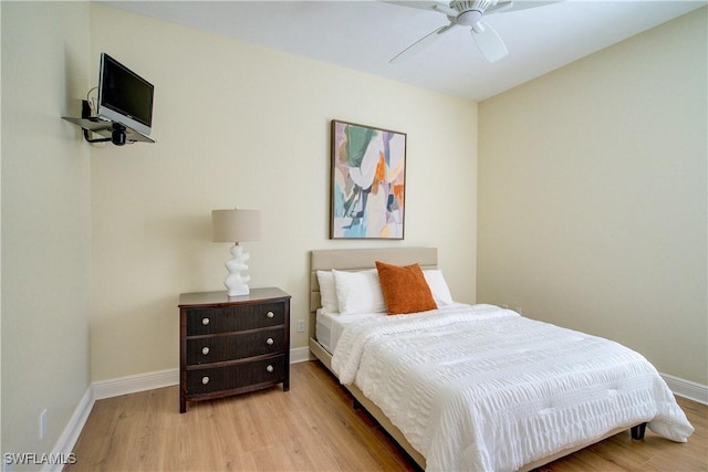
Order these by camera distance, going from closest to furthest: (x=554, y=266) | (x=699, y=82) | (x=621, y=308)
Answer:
1. (x=699, y=82)
2. (x=621, y=308)
3. (x=554, y=266)

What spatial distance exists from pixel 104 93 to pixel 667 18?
13.2 ft

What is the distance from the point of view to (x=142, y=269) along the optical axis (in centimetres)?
253

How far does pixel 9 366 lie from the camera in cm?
123

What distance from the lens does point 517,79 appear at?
3.53 metres

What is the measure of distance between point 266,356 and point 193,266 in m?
0.97

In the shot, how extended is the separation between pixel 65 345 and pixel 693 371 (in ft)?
14.1

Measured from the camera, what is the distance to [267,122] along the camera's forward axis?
2967 millimetres

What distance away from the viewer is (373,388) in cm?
195

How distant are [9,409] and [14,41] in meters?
1.45

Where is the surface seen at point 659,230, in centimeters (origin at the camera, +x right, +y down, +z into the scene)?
(247, -4, 261)

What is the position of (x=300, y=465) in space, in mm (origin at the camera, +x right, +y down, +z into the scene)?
(-290, 1242, 1746)

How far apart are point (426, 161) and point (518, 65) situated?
1.30m

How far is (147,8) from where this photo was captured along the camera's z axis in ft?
7.96

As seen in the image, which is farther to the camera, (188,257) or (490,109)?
(490,109)

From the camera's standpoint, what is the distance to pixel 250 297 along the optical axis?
98.5 inches

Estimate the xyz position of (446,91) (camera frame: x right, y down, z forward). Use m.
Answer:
(1.11, -1.74, 3.88)

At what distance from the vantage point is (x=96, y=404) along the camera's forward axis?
2332mm

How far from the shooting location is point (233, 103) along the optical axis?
9.29ft

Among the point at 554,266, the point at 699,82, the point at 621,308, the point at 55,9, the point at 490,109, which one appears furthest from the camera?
the point at 490,109

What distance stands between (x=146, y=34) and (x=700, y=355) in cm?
488

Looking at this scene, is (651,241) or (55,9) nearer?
(55,9)

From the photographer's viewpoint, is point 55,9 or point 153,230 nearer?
point 55,9
